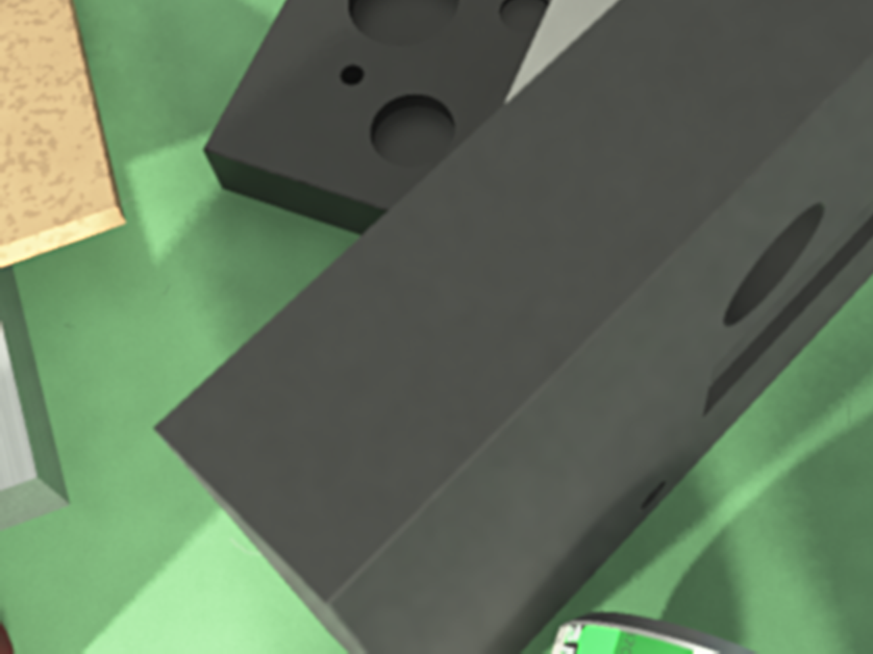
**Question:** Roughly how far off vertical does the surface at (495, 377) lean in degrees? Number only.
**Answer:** 90

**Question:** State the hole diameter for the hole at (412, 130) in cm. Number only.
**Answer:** 2.5

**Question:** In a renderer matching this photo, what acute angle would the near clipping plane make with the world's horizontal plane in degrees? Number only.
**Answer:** 24

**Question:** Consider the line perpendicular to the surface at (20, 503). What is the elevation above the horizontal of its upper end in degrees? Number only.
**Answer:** 0

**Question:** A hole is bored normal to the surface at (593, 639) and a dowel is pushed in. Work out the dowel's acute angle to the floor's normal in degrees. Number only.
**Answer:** 46

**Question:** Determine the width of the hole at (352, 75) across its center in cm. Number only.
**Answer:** 0.7

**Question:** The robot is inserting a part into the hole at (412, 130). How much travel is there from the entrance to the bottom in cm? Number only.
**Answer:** 0.7

